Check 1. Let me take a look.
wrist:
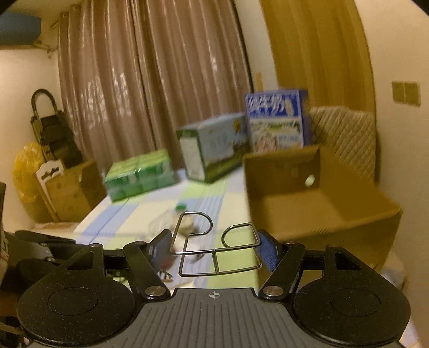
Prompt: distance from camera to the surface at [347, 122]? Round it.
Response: Its depth is about 68 centimeters.

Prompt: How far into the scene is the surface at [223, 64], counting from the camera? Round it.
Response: The depth is 139 centimeters.

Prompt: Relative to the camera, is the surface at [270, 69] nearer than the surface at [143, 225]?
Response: no

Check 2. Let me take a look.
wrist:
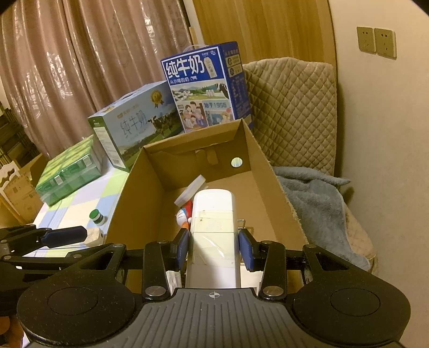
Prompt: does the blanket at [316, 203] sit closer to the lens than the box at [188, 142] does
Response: no

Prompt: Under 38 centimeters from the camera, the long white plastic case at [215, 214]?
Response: yes

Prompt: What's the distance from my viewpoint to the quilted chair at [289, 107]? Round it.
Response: Around 63 centimeters.

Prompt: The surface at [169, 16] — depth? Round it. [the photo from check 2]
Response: 102 centimeters or so.

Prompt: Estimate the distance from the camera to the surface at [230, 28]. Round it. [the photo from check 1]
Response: It's 125 centimeters away.

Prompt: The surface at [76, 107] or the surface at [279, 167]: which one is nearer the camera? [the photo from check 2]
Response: Looks like the surface at [279, 167].

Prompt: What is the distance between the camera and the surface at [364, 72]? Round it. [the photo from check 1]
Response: About 62 centimeters from the camera.

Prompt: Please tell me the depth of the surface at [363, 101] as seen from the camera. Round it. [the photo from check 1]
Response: The depth is 68 centimeters.

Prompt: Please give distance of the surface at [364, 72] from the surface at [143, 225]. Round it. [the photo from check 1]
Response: About 109 centimeters, straight-line.

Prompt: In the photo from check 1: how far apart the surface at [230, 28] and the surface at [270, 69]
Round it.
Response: approx 89 centimeters

